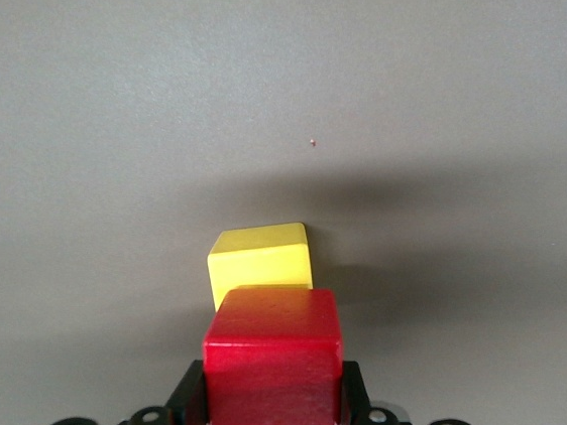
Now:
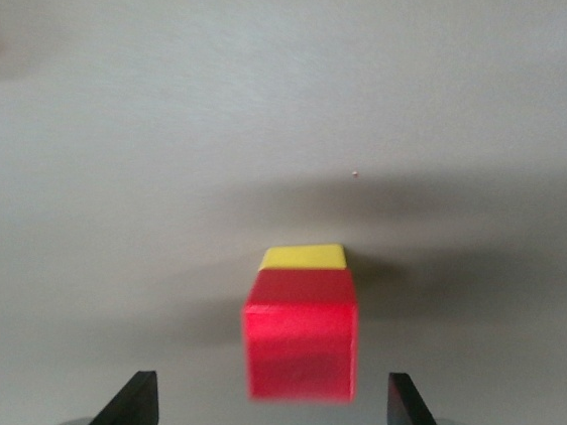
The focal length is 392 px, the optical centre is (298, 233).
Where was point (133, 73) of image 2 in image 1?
[45, 34]
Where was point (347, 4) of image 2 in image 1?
out of view
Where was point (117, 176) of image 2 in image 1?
[38, 160]
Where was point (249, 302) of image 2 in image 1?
moved
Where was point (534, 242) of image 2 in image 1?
[509, 206]
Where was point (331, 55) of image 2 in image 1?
[276, 7]
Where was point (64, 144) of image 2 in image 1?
out of view
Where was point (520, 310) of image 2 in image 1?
[498, 281]
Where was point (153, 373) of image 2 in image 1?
on the gripper
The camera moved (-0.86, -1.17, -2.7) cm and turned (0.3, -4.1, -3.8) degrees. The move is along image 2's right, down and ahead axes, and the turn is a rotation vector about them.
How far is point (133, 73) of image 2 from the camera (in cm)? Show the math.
Same point in image 1: (45, 34)
Lens distortion: small
Corrected for the turn = (45, 34) rotated by (-0.3, 4.1, 3.8) degrees = (96, 30)
Parallax in y = 30 - 73 = -43 px
Pixels from centre = 30 - 233 = -203 px
Depth = (focal length * move down - pixels from centre * move ahead) / parallax = (392 * (-1.17) - (-203) * (-2.7)) / (-43) = (-458.64 - 548.1) / (-43) = -1006.74 / (-43) = 23.4 cm
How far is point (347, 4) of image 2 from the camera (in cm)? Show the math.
Same point in image 1: out of view, so can't triangulate
Depth ~ 22.2 cm
